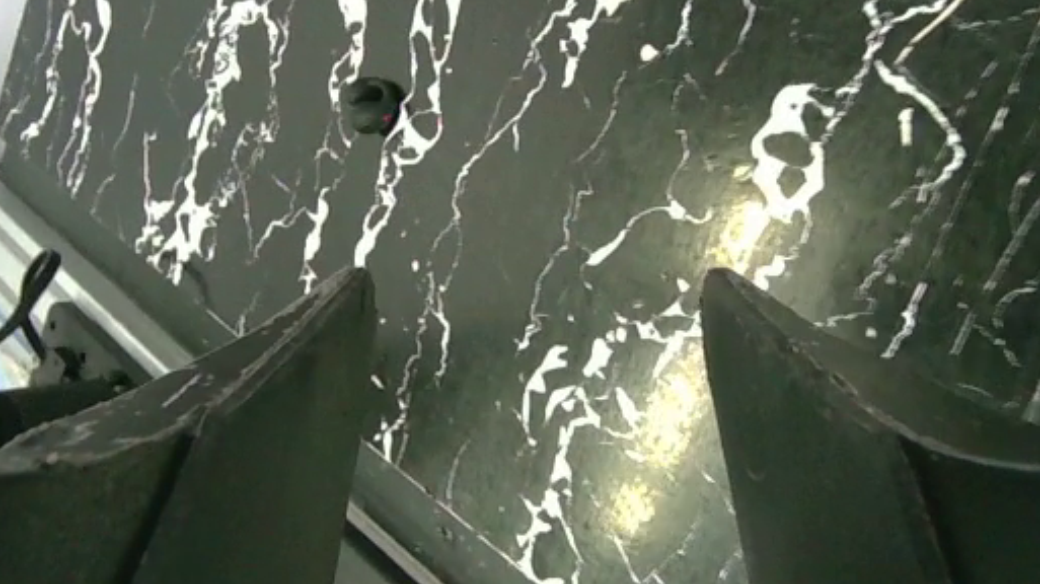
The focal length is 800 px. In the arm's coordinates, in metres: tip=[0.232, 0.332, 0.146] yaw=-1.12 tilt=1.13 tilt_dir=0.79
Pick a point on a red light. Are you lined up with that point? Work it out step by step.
Red light: pixel (372, 104)
Spot straight below the gripper: (769, 293)
Offset right in the picture ≈ -0.165 m
Offset up in the picture ≈ 0.083 m
Picture right, in the arm's axes = (cos(yaw), sin(yaw)) = (cos(-1.12), sin(-1.12)) = (0.436, -0.900)
Picture up, in the arm's axes = (-sin(yaw), cos(yaw)) = (0.900, 0.436)
Move = offset right * picture right + offset up * picture up = -0.165 * (0.436, -0.900) + 0.083 * (0.900, 0.436) = (0.003, 0.185) m
Target = tip + move = (0.232, 0.332) + (0.003, 0.185) = (0.235, 0.517) m
Distance to move = sqrt(0.003^2 + 0.185^2) = 0.185 m
Lined up (within 0.02 m)? 0.185 >= 0.02, so no
